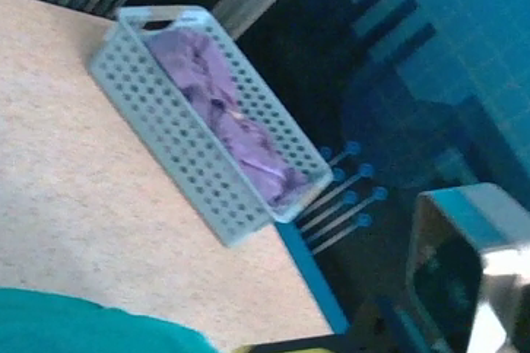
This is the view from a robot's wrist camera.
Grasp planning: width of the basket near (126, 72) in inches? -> 11.7
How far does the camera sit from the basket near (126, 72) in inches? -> 24.7
